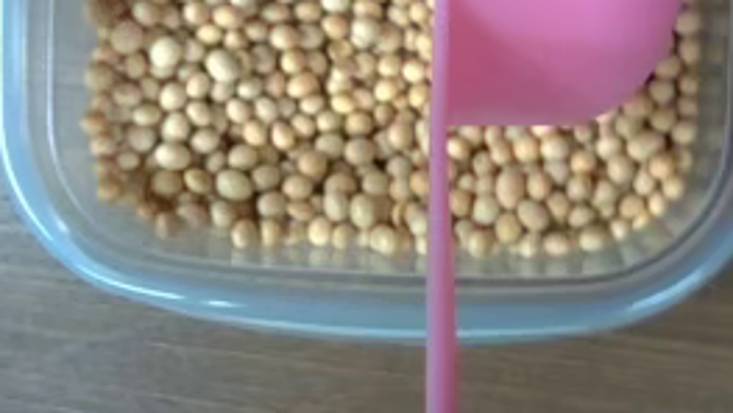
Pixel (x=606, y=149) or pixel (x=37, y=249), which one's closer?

pixel (x=606, y=149)

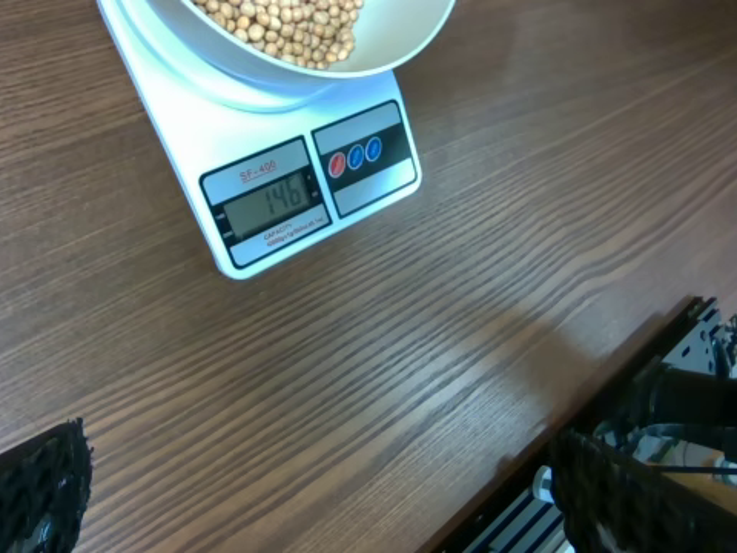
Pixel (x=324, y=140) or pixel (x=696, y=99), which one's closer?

pixel (x=324, y=140)

